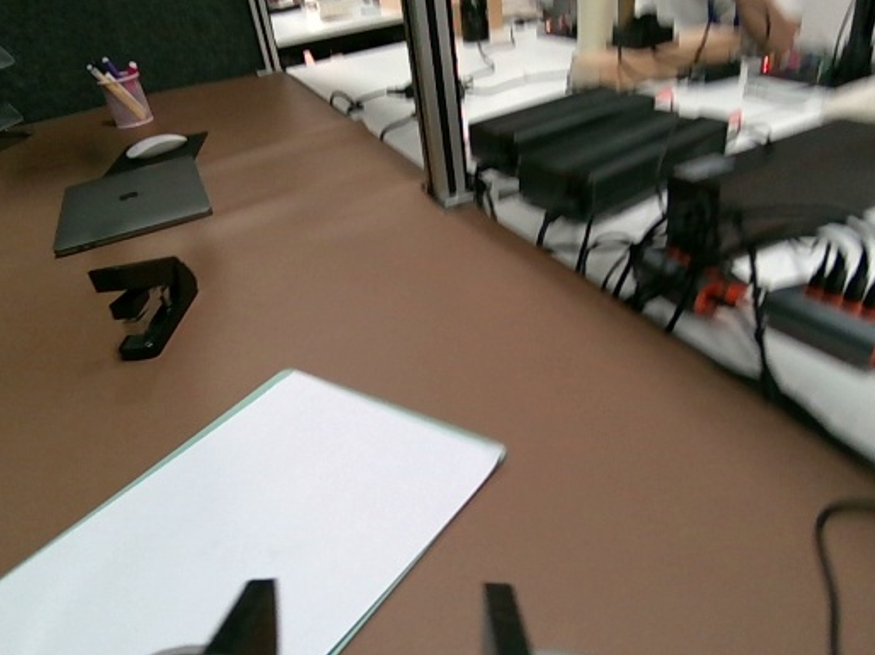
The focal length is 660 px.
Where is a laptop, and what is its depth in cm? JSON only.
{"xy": [155, 196], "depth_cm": 98.6}
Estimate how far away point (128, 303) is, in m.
0.596
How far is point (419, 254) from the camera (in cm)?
71.4
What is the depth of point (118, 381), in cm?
58.8
